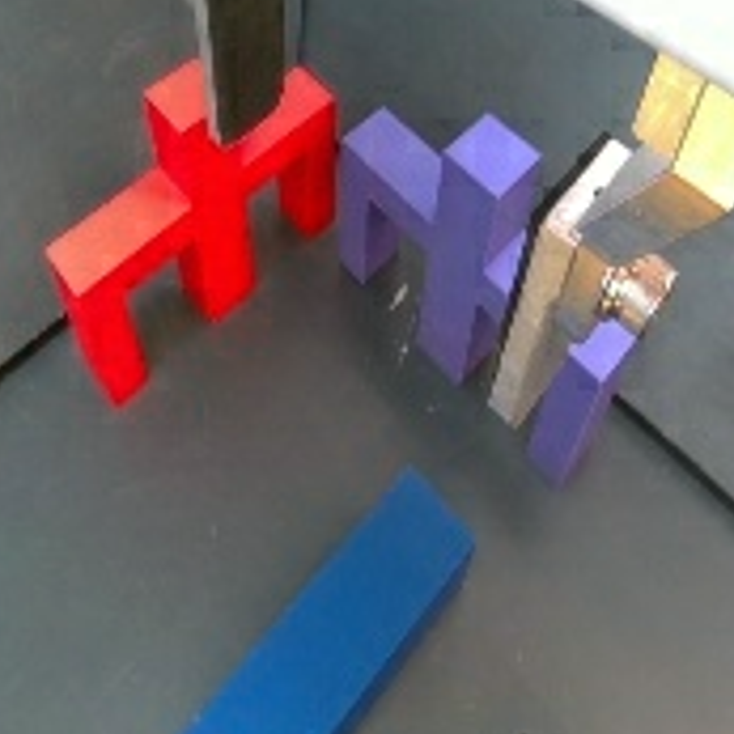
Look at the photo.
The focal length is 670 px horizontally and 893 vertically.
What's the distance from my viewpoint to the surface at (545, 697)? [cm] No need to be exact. It's roughly 28 centimetres from the lens.
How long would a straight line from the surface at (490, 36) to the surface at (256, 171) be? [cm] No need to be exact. About 14 centimetres apart.
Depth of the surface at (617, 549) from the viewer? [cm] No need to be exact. 31 centimetres.
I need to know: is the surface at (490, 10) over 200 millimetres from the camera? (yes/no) yes
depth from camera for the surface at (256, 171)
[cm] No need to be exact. I'd estimate 33 centimetres.
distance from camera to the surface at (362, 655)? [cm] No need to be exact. 25 centimetres or so.
